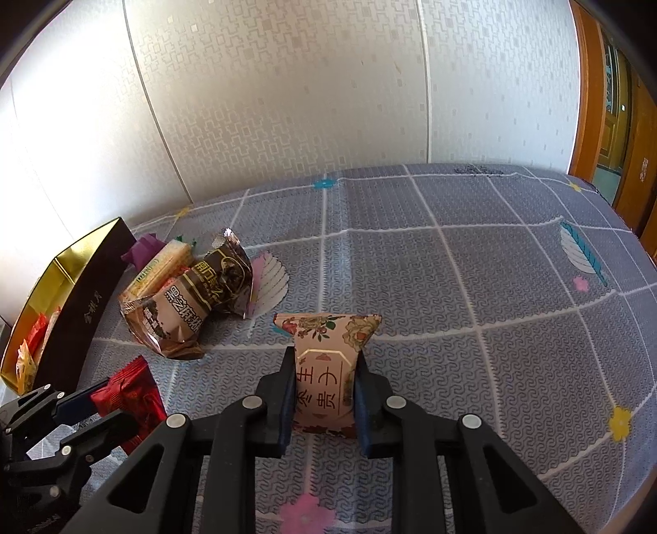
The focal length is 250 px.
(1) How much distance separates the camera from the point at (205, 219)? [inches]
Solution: 11.2 in
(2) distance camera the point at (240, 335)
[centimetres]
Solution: 16.6 cm
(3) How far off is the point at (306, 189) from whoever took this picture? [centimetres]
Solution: 28.2 cm
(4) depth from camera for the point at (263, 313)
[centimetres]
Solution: 17.5 cm
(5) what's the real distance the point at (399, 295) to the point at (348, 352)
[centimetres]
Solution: 8.3 cm
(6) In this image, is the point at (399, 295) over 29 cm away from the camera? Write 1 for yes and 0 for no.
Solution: 0
